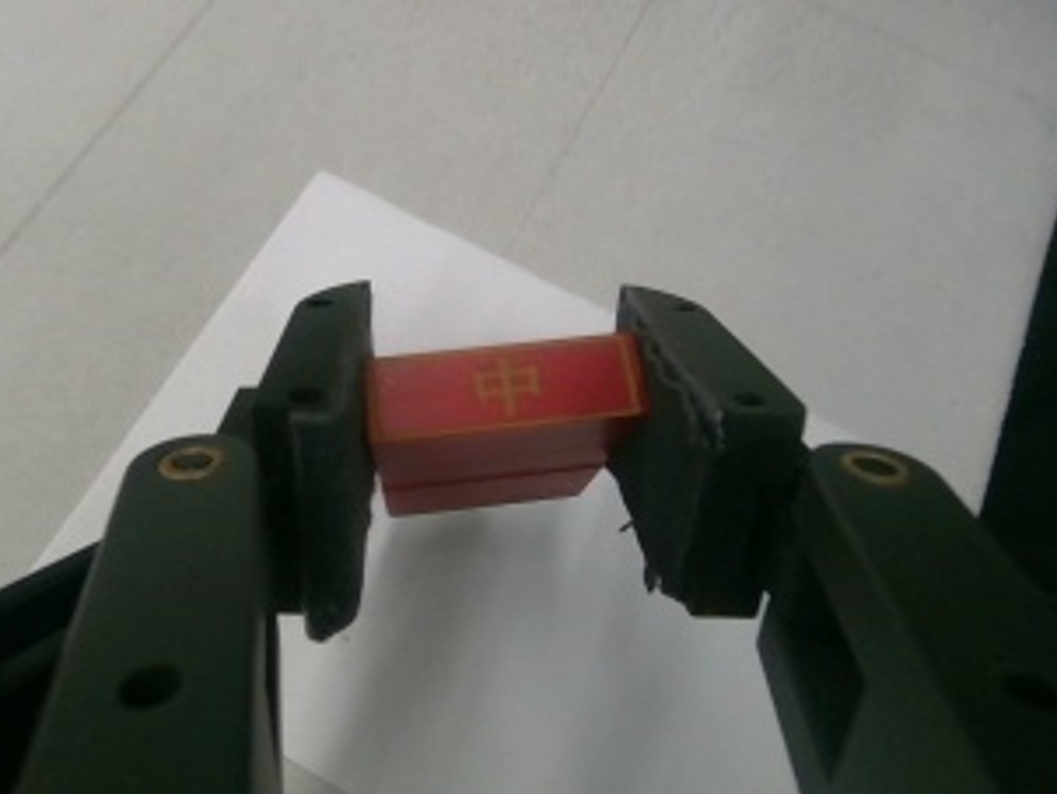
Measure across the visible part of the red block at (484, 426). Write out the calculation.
Actual span ~ 3.5 cm
Endpoints: (373, 438), (641, 411)
Span in pixels = sqrt((641 - 373)**2 + (438 - 411)**2) = 269 px
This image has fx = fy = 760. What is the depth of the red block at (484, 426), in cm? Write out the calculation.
Distance = focal length * actual span / span in pixels = 760 * 3.5 / 269 = 9.9 cm
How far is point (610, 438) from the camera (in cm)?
10.3
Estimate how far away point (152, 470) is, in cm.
7.5
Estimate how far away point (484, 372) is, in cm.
9.9
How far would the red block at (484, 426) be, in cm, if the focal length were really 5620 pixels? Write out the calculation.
Distance = focal length * actual span / span in pixels = 5620 * 3.5 / 269 = 73.1 cm
